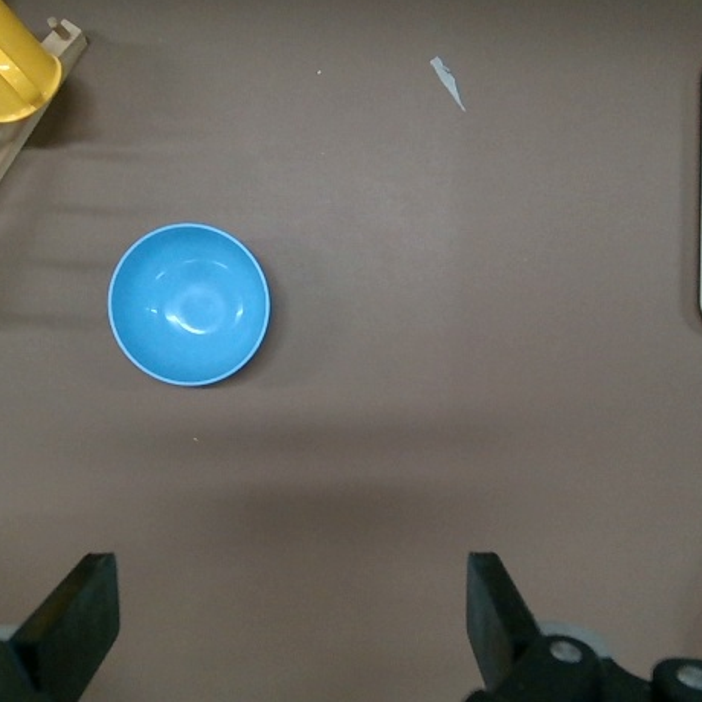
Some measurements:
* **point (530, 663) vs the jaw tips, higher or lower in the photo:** lower
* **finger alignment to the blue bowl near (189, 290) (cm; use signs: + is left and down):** (11.7, -7.6)
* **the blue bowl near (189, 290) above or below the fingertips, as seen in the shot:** above
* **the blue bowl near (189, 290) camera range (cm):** 53.1
